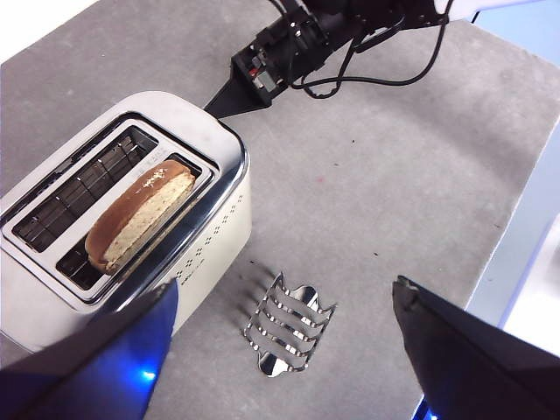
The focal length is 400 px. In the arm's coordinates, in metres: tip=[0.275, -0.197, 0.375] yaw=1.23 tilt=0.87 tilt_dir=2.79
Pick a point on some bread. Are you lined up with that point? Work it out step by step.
Bread: at (136, 213)
Spot straight below the gripper: (283, 394)
Gap right in the image: about -0.111 m
Gap up in the image: about 0.105 m
Image right, in the arm's axes = (cos(yaw), sin(yaw)) = (cos(1.23), sin(1.23)) = (0.334, 0.942)
Image up, in the arm's axes = (-sin(yaw), cos(yaw)) = (-0.942, 0.334)
Move = gap right * image right + gap up * image up = -0.111 * (0.334, 0.942) + 0.105 * (-0.942, 0.334) = (-0.136, -0.069) m
Goal = tip + move = (0.275, -0.197) + (-0.136, -0.069) = (0.139, -0.266) m
Distance to move = sqrt((-0.136)^2 + (-0.069)^2) = 0.153 m
Lined up (within 0.02 m)? 0.153 >= 0.02, so no
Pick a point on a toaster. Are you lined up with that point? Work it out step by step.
Toaster: at (55, 292)
Spot straight below the gripper: (283, 394)
Gap right in the image: about -0.177 m
Gap up in the image: about 0.057 m
Image right, in the arm's axes = (cos(yaw), sin(yaw)) = (cos(1.23), sin(1.23)) = (0.334, 0.942)
Image up, in the arm's axes = (-sin(yaw), cos(yaw)) = (-0.942, 0.334)
Move = gap right * image right + gap up * image up = -0.177 * (0.334, 0.942) + 0.057 * (-0.942, 0.334) = (-0.113, -0.148) m
Goal = tip + move = (0.275, -0.197) + (-0.113, -0.148) = (0.162, -0.345) m
Distance to move = sqrt((-0.113)^2 + (-0.148)^2) = 0.186 m
Lined up (within 0.02 m)? 0.186 >= 0.02, so no
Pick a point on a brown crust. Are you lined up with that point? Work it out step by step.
Brown crust: at (115, 218)
Spot straight below the gripper: (283, 394)
Gap right in the image: about -0.124 m
Gap up in the image: about 0.098 m
Image right, in the arm's axes = (cos(yaw), sin(yaw)) = (cos(1.23), sin(1.23)) = (0.334, 0.942)
Image up, in the arm's axes = (-sin(yaw), cos(yaw)) = (-0.942, 0.334)
Move = gap right * image right + gap up * image up = -0.124 * (0.334, 0.942) + 0.098 * (-0.942, 0.334) = (-0.134, -0.084) m
Goal = tip + move = (0.275, -0.197) + (-0.134, -0.084) = (0.141, -0.281) m
Distance to move = sqrt((-0.134)^2 + (-0.084)^2) = 0.158 m
Lined up (within 0.02 m)? 0.158 >= 0.02, so no
